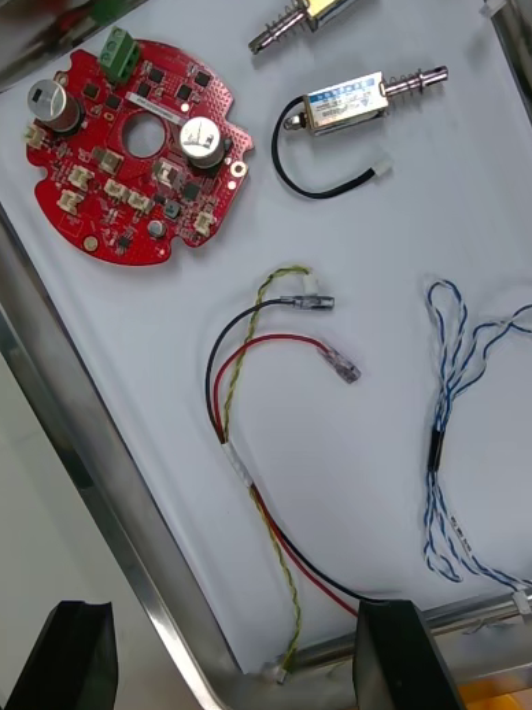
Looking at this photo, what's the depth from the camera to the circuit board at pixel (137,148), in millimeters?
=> 223 millimetres
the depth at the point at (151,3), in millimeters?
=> 213 millimetres
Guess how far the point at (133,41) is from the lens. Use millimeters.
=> 211 millimetres
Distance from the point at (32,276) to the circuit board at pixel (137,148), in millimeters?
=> 75 millimetres
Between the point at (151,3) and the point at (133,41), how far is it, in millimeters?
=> 18 millimetres
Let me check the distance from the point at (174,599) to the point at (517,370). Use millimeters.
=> 184 millimetres
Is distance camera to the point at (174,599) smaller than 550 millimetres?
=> yes
